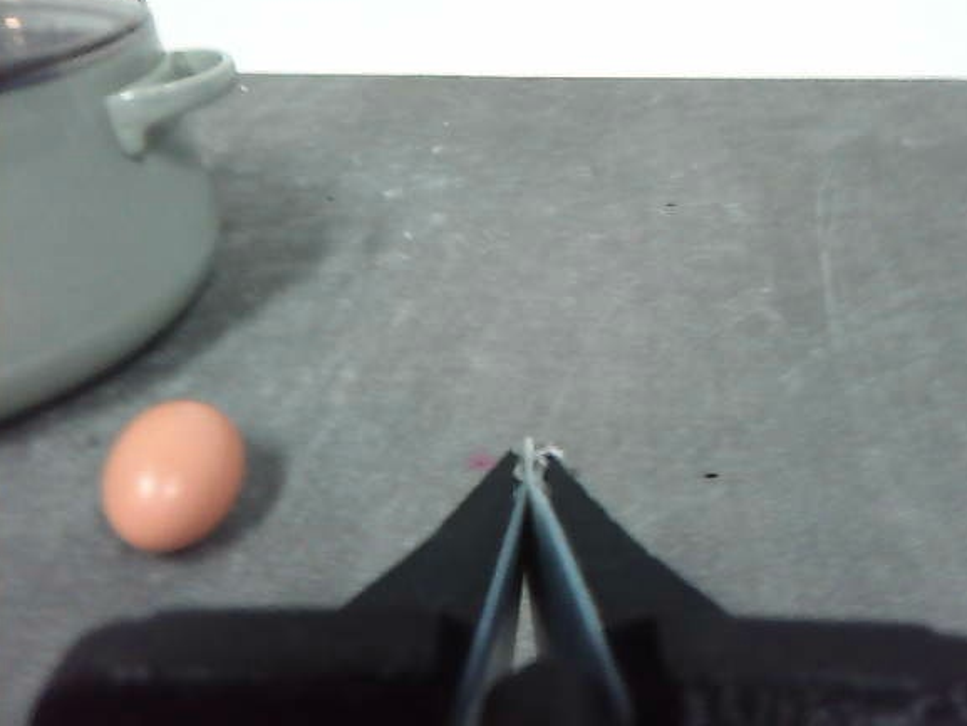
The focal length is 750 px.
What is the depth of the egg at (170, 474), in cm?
26.5
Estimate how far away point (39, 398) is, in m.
0.306
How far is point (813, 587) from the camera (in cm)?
24.8
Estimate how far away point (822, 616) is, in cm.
23.9
